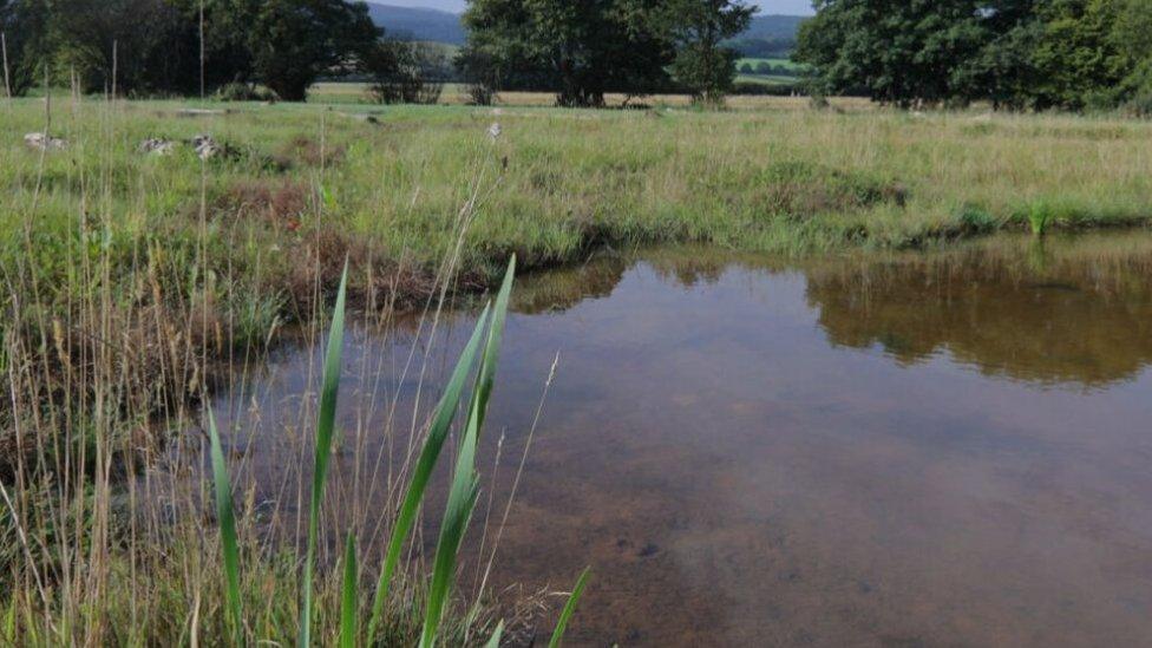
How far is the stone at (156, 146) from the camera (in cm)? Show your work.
Edge pixels: (139, 144), (174, 148)
Physical span: about 32.1 cm
Span in pixels = sqrt((174 - 139)^2 + (148 - 144)^2) = 35 px
Focal length: about 1020 px
Distance = focal length * physical span / span in pixels = 1020 * 32.1 / 35 = 935.5 cm
